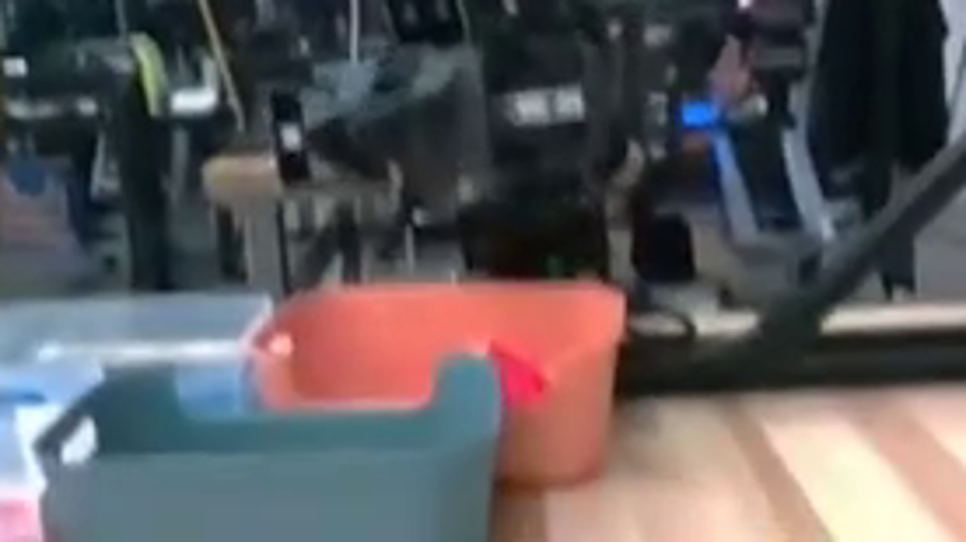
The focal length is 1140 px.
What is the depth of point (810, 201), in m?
2.718
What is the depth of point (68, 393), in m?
0.618
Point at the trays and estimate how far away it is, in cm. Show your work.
Pixel: (264, 480)
Opposite edges: (45, 499), (496, 479)
Apparent size = √((496 - 45)² + (499 - 479)²) = 451 px
Actual size ≈ 19.2 cm
Distance from the camera = focal length · actual size / apparent size = 1140 · 19.2 / 451 = 48.5 cm
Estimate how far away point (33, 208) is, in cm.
479.7
